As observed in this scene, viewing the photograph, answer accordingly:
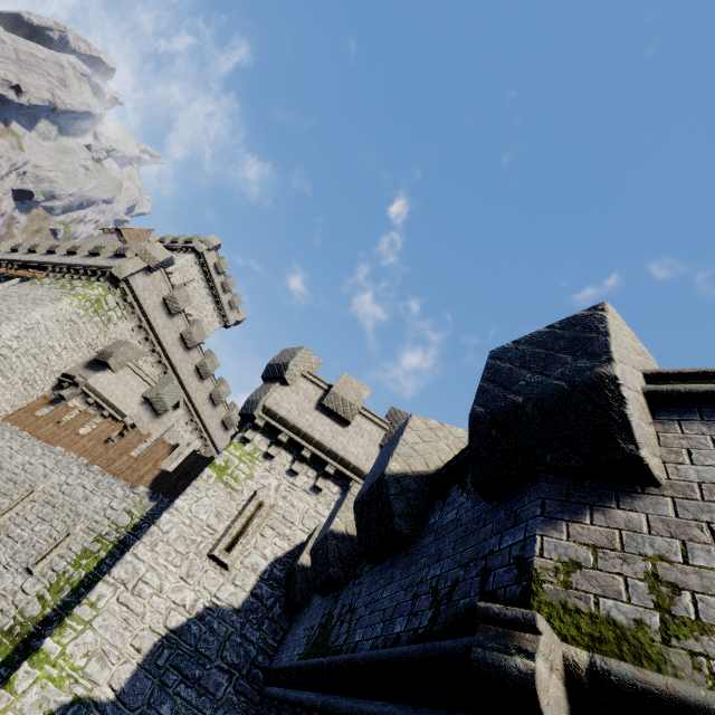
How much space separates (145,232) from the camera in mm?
49938

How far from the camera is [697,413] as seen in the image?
2781 millimetres

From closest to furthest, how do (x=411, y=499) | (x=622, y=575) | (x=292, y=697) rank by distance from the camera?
(x=622, y=575) < (x=411, y=499) < (x=292, y=697)

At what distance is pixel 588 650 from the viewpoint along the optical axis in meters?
1.87

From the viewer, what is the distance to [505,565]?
2.56 meters

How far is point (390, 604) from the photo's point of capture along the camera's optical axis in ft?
13.3

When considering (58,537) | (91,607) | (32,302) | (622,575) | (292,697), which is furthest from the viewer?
(32,302)

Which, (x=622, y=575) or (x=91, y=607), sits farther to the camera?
(x=91, y=607)

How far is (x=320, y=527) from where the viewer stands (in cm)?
1002

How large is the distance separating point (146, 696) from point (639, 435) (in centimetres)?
1112

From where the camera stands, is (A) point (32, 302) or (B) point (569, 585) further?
(A) point (32, 302)

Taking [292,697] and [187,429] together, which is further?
[187,429]

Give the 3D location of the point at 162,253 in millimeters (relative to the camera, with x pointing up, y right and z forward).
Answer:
(7195, -13428, 24625)

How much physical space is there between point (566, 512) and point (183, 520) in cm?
1081

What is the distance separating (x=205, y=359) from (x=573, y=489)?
3016 cm

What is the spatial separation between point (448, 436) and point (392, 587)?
92.6 inches

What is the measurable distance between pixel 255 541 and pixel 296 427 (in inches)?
150

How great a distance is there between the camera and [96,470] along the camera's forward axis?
48.8 ft

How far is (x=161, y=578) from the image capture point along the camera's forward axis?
9.35m

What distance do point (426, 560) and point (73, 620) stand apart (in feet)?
31.1

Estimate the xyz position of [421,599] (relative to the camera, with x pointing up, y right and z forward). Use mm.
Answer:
(-2324, 617, 3436)

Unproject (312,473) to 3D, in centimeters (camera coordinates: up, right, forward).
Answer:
(-406, -159, 1255)

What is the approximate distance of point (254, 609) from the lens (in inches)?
377
